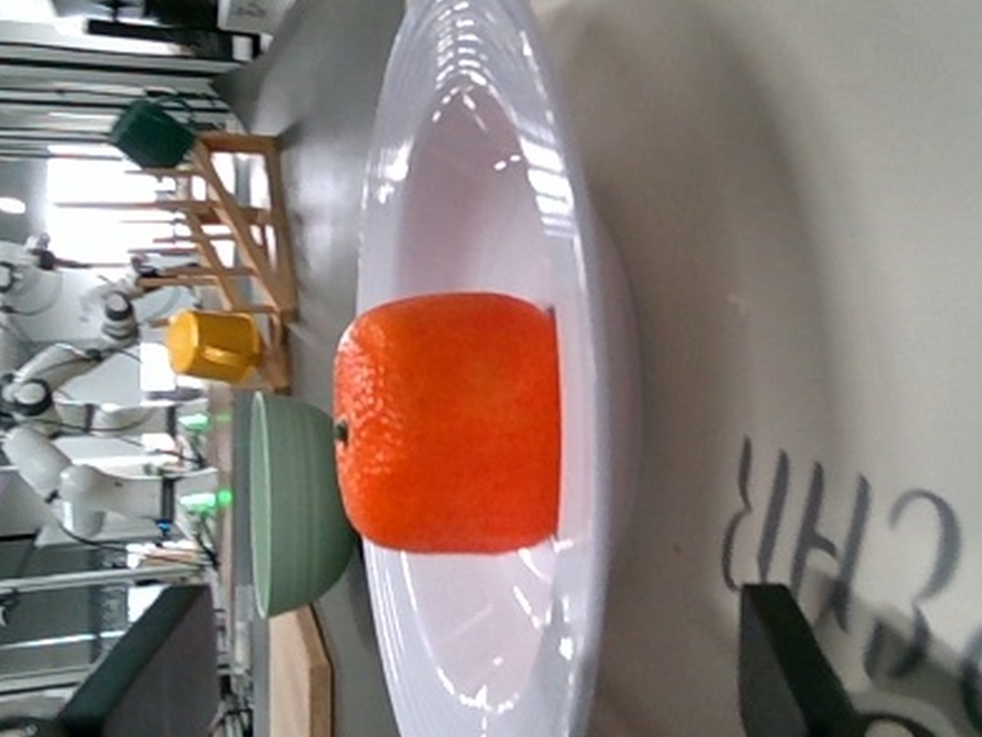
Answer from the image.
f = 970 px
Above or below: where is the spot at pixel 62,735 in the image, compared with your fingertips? below
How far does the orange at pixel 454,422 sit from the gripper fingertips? 64 mm
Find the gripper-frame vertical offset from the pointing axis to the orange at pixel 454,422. 21 mm up
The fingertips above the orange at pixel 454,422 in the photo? no
